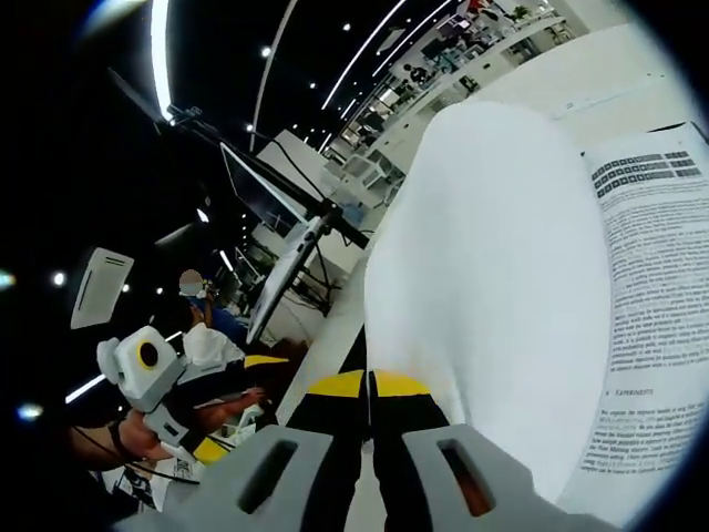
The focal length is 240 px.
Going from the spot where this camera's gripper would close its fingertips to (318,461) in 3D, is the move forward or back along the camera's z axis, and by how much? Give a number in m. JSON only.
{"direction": "back", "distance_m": 0.078}

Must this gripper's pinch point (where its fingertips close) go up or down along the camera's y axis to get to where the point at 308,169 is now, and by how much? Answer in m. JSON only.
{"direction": "up", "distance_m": 2.041}

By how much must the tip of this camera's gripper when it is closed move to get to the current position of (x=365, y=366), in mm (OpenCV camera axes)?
(-2, 50, 134)

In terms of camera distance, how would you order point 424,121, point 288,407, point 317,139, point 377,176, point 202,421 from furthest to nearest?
point 317,139 → point 377,176 → point 424,121 → point 288,407 → point 202,421

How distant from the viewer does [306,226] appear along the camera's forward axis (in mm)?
409

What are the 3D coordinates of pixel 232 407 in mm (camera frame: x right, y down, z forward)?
(-138, 144, 188)

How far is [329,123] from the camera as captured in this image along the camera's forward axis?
4728 mm

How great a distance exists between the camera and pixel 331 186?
4.08m

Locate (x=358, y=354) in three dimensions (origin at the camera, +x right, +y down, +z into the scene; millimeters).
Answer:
(-7, 109, 294)

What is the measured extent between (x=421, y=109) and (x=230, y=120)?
9.331ft

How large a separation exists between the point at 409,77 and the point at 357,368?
5.79m

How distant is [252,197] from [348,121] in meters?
5.39

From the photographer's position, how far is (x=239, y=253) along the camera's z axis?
125.7 centimetres

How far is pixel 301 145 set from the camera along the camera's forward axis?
167.31 inches

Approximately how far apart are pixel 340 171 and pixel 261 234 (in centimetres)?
286.5

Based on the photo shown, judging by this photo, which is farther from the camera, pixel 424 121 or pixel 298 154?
pixel 298 154

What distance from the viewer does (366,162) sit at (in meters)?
2.89

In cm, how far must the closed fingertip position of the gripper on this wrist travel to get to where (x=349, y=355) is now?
19.2

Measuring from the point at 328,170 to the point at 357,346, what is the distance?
144.27 inches

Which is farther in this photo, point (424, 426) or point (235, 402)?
point (235, 402)

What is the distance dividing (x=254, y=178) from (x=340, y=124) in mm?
5504

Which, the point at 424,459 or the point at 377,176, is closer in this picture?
the point at 424,459

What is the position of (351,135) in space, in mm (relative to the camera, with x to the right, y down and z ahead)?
(-273, -3170, 4835)

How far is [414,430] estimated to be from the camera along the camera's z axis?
6.4cm

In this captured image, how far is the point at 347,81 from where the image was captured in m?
4.22

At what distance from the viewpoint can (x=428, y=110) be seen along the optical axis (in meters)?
2.11

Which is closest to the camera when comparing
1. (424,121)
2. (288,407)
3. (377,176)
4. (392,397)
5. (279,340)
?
(392,397)
